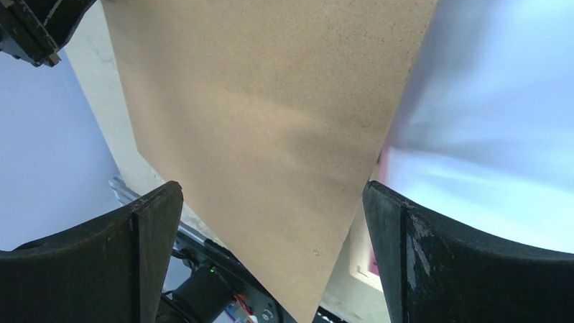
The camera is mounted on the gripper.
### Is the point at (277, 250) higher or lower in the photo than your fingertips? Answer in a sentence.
The point at (277, 250) is lower in the photo.

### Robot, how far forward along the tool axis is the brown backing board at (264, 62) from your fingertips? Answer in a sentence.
The approach-axis offset between the TCP and the brown backing board at (264, 62) is 7.1 cm.

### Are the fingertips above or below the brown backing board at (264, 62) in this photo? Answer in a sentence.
In the photo, the fingertips are below the brown backing board at (264, 62).

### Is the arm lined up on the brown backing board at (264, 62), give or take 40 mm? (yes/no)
yes

